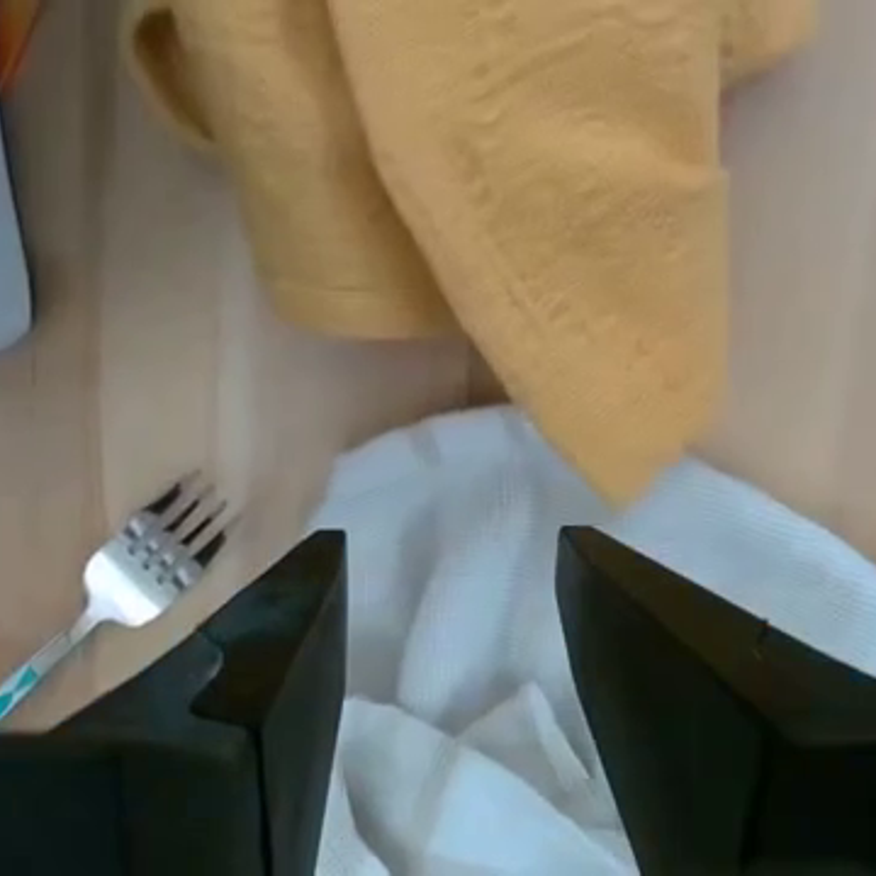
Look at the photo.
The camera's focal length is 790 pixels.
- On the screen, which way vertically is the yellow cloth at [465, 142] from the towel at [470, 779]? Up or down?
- up
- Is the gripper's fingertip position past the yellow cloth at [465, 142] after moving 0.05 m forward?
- no
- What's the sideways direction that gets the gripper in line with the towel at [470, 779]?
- right
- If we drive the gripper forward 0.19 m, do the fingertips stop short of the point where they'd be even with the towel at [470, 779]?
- no
